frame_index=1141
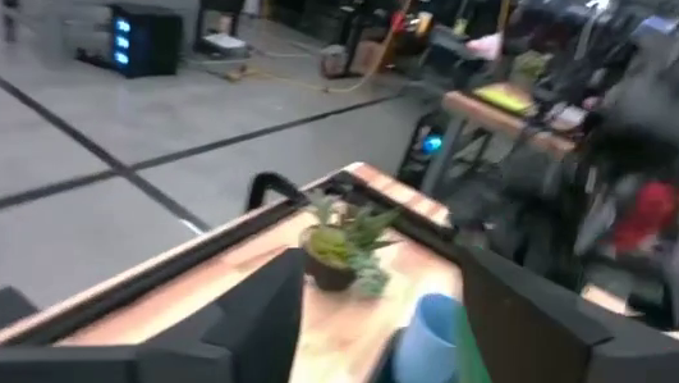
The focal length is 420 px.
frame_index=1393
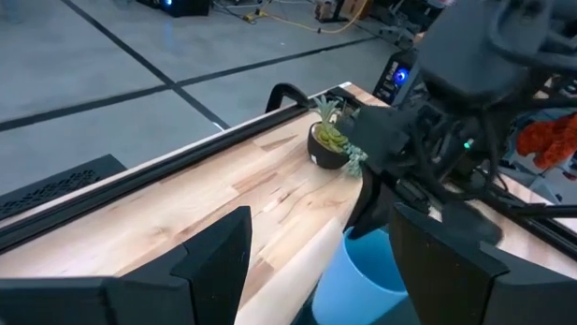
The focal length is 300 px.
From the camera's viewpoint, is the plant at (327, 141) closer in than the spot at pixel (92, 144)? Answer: yes
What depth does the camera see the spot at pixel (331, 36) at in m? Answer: ~4.00 m
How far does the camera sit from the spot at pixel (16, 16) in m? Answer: ~2.34 m
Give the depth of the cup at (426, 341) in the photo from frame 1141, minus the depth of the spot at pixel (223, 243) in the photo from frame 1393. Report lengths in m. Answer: 0.36 m
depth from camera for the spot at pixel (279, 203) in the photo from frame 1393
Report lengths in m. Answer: ~0.51 m
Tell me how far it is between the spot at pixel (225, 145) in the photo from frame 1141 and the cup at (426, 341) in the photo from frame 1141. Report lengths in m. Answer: ~2.46 m
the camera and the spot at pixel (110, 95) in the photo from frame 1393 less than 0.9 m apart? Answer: no
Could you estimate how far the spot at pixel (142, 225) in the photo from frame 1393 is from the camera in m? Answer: ~0.41 m
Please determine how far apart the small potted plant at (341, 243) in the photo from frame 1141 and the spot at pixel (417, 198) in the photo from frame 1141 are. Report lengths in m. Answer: ~0.40 m
